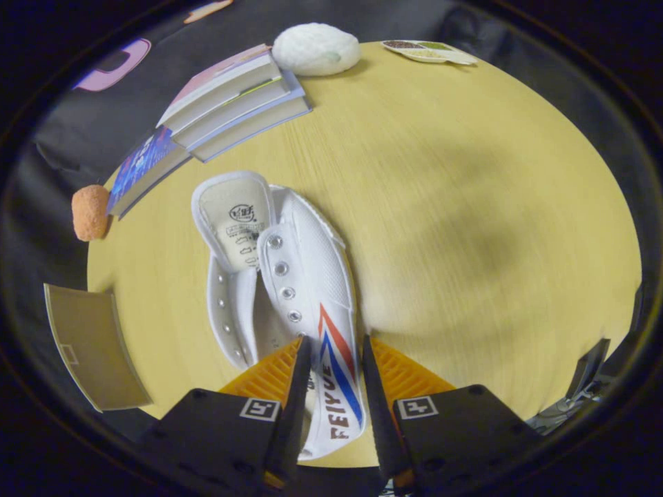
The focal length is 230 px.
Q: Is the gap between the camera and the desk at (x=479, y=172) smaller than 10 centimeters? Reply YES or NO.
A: NO
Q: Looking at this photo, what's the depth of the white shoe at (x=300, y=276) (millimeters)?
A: It's roughly 148 millimeters from the lens.
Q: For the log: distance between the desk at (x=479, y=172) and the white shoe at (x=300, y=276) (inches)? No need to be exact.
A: 7 inches or so.
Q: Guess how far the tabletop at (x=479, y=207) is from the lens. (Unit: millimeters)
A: Close to 162 millimeters.
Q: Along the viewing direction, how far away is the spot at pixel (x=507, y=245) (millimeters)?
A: Looks like 151 millimeters.
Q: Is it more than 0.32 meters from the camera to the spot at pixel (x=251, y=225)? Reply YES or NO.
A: NO
